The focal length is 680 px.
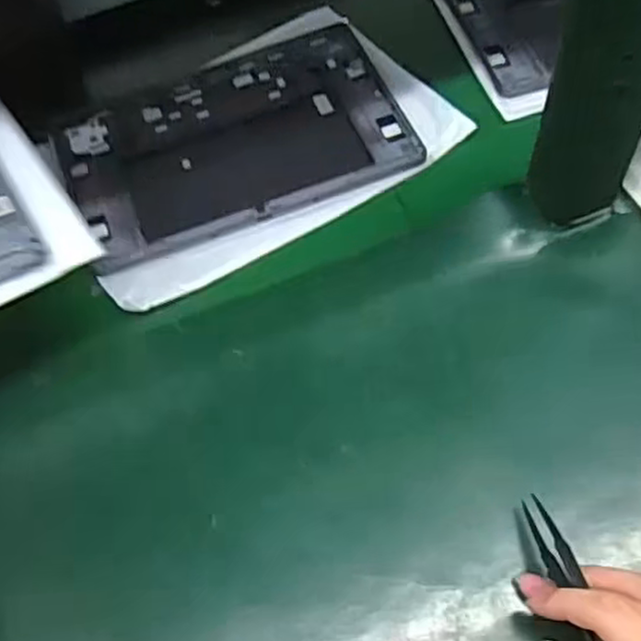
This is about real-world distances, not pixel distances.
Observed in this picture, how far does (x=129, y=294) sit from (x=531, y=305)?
266mm

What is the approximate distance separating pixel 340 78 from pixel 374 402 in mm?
291

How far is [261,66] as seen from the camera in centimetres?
60.7

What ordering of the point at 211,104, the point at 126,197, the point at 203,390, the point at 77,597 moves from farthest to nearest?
the point at 211,104 > the point at 126,197 > the point at 203,390 > the point at 77,597

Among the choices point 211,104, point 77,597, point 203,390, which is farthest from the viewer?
point 211,104

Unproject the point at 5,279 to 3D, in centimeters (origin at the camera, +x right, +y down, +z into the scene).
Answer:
(-17.1, -1.9, 37.9)

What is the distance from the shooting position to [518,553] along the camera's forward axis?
363 millimetres

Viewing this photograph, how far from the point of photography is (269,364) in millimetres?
433

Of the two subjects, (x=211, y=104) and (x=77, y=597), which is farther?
(x=211, y=104)

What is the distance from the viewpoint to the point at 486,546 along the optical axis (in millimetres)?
365

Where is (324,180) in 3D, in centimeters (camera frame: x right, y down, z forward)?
(0.3, -9.5, 52.8)

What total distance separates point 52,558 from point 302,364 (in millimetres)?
188

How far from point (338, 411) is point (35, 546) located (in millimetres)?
194

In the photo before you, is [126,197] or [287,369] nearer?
[287,369]

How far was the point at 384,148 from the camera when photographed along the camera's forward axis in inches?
21.21

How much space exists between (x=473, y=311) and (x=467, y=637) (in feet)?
0.671

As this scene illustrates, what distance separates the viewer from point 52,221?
0.397 metres

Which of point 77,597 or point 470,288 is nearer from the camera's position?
point 77,597

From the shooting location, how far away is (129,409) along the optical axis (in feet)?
1.395

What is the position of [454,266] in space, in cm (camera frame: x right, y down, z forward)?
(8.8, -3.0, 46.6)

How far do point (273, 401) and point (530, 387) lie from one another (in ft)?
0.521

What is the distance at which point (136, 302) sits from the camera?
46.6 centimetres

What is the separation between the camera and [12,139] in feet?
1.356
